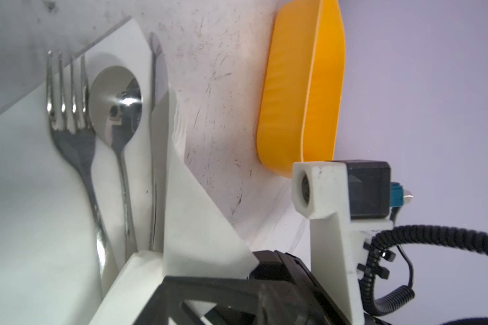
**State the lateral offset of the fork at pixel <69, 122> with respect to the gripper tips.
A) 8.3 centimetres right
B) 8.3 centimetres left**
B

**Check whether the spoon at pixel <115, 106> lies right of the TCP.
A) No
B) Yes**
A

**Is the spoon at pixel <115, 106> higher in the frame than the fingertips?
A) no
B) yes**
B

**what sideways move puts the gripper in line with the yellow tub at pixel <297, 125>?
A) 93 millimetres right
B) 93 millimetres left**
A

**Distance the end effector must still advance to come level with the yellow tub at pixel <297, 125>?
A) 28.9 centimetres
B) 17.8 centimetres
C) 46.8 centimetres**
B

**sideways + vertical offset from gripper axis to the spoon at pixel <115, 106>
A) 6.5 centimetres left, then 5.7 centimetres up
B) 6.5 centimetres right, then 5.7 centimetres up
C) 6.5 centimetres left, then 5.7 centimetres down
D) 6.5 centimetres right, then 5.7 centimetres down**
A

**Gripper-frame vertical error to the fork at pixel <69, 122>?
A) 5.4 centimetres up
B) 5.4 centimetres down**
A

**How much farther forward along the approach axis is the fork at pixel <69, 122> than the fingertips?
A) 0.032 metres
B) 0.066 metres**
B

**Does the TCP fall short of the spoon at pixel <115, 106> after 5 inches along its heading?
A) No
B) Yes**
A

